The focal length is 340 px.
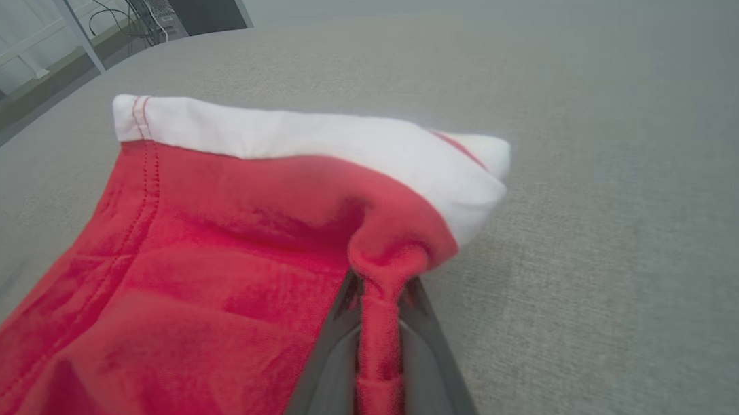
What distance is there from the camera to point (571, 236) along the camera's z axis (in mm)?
138

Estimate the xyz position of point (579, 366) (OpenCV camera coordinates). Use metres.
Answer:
(0.072, 0.055, 0.107)

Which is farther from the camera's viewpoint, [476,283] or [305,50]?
[305,50]

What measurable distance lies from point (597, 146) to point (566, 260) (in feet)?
0.234

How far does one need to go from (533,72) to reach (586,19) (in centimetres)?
9.1

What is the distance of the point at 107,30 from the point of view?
1.539 m

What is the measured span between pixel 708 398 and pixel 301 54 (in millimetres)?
366

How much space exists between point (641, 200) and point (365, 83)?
20.3 cm

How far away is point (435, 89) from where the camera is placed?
24.3 centimetres

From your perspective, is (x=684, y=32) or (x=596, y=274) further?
(x=684, y=32)

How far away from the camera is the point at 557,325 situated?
0.385 ft

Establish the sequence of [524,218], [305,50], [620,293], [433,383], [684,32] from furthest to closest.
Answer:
[305,50], [684,32], [524,218], [620,293], [433,383]

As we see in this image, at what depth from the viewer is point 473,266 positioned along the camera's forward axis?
141 millimetres

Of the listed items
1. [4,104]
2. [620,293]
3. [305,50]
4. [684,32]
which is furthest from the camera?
[4,104]

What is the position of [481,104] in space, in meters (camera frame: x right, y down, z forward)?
(0.070, -0.065, 0.216)

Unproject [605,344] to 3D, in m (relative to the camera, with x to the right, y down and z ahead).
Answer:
(0.082, 0.048, 0.109)

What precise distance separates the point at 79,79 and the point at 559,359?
79.02 inches

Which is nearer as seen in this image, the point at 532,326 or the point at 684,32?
the point at 532,326

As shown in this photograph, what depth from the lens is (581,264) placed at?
12.9cm

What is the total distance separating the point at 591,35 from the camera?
24.6 centimetres

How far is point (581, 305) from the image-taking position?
4.70 inches

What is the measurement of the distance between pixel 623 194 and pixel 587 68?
4.47 inches

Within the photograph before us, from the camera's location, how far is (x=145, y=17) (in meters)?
1.103
